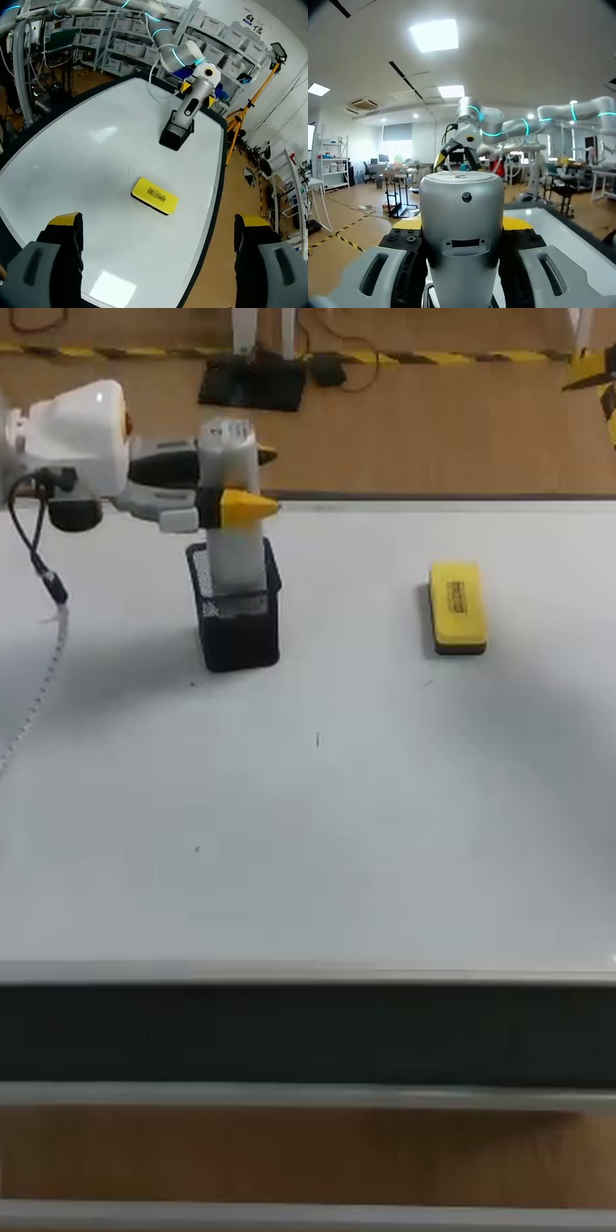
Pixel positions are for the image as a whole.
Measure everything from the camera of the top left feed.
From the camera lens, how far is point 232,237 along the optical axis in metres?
1.103

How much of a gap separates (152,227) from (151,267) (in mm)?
99

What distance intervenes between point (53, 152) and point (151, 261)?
1.219 ft

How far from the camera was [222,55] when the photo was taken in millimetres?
1251

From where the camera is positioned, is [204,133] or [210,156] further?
[204,133]

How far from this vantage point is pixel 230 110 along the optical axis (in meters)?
1.981

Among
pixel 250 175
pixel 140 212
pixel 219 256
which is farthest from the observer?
pixel 250 175

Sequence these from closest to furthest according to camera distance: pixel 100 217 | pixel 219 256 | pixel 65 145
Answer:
1. pixel 100 217
2. pixel 65 145
3. pixel 219 256

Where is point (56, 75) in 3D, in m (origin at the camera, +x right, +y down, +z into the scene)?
(-1.959, -1.579, 1.835)

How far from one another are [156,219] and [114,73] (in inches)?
101.58

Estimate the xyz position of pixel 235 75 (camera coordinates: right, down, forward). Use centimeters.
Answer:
(107.7, -106.1, 135.4)

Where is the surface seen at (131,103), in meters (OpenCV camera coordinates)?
(-0.095, -0.208, 0.528)

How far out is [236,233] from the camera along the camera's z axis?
7.0cm

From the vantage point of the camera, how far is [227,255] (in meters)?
0.957

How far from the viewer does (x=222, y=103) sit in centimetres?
166.3

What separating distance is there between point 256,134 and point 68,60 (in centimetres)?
324.1

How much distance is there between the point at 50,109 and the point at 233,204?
2254mm

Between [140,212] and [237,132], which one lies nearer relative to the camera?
[140,212]

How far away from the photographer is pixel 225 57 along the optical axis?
1.282 metres

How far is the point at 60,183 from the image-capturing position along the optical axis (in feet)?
0.868

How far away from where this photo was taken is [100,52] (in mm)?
1982

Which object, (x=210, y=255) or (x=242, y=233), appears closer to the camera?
(x=242, y=233)

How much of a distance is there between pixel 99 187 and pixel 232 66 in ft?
6.412
